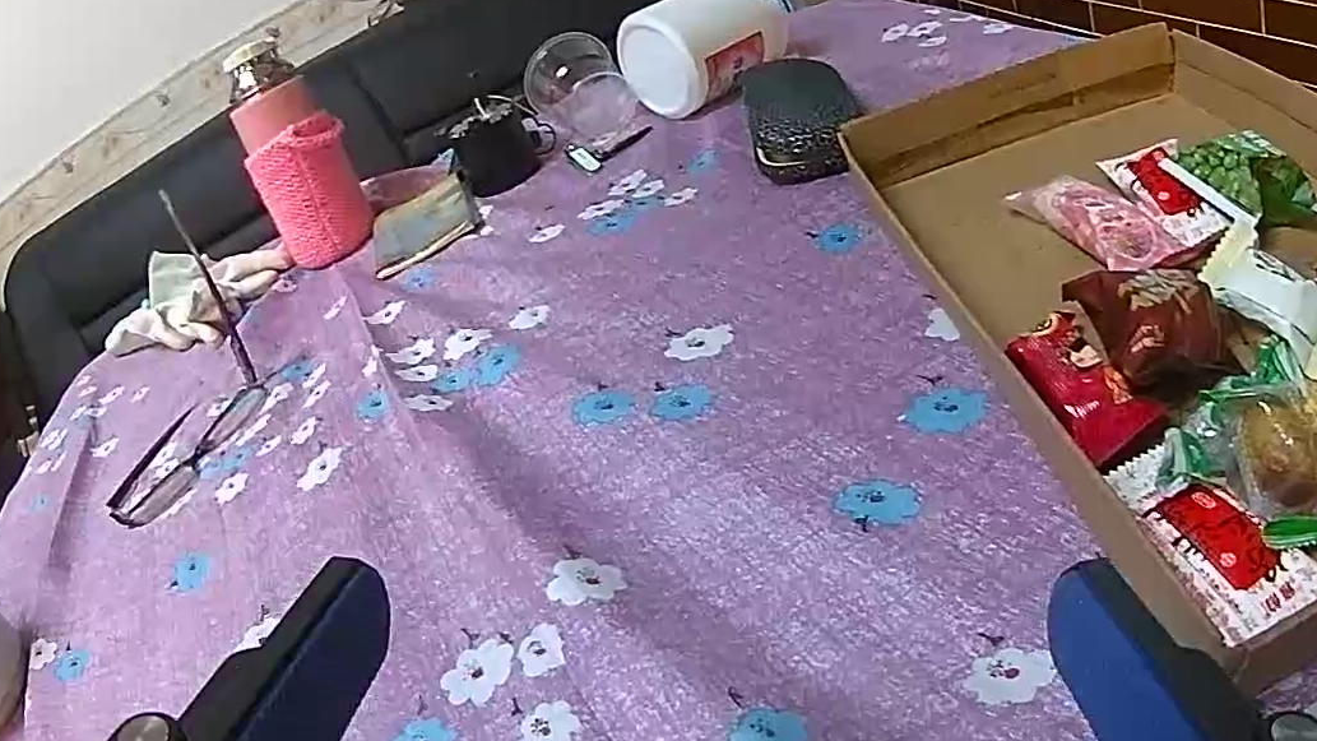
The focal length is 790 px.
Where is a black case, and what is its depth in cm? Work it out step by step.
Pixel: (800, 115)
Endpoints: (747, 132), (861, 103)
Span in pixels = sqrt((861 - 747)^2 + (132 - 103)^2) = 118 px
True span ≈ 6.5 cm
Distance = focal length * true span / span in pixels = 790 * 6.5 / 118 = 43.5 cm
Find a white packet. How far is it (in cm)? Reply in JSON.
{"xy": [1269, 287], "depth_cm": 19.8}
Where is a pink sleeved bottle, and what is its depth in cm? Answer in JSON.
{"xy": [296, 172], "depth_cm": 53.0}
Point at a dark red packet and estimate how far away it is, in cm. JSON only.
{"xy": [1154, 313], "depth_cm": 20.7}
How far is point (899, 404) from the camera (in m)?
0.264
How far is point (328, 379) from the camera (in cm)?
40.7
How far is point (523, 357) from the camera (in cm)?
35.1
